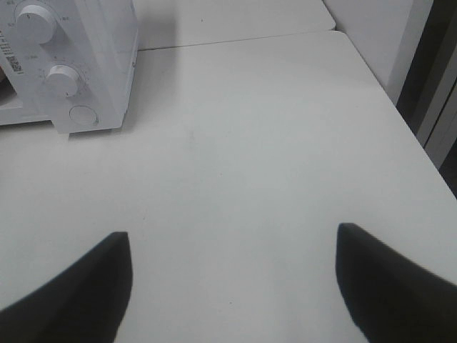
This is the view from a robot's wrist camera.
Q: If this photo were flipped left-to-right, on which side would the microwave @ 68,50 appear, right or left?
A: right
Q: Should someone behind the camera, looking the same way, grab the microwave @ 68,50 with their left or right hand to avoid reaching across their body?
A: left
